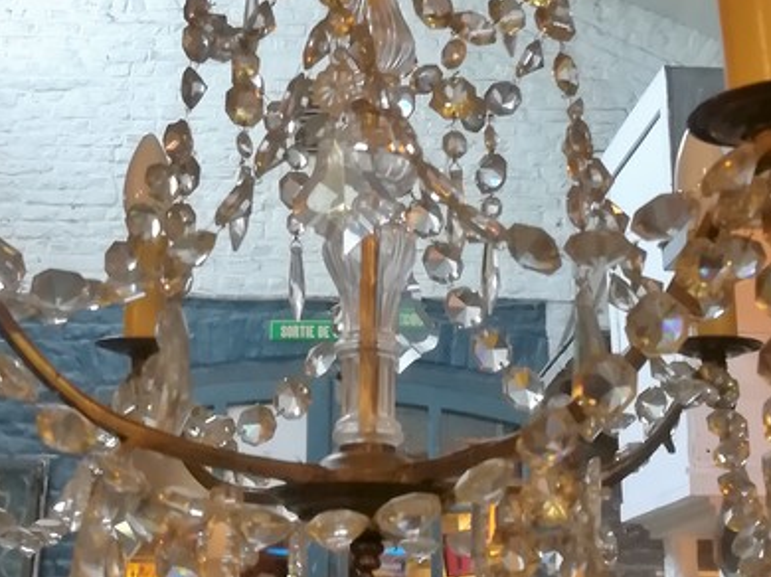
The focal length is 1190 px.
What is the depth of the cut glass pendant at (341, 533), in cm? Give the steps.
Opposite edges: (306, 526), (368, 526)
True size ≈ 2.2 cm
Apparent size = 368 - 306 = 62 px
Distance = focal length · true size / apparent size = 1190 · 2.2 / 62 = 42.2 cm
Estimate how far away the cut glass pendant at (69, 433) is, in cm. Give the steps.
Opposite edges: (36, 429), (95, 429)
True size ≈ 2.3 cm
Apparent size = 95 - 36 = 59 px
Distance = focal length · true size / apparent size = 1190 · 2.3 / 59 = 46.4 cm
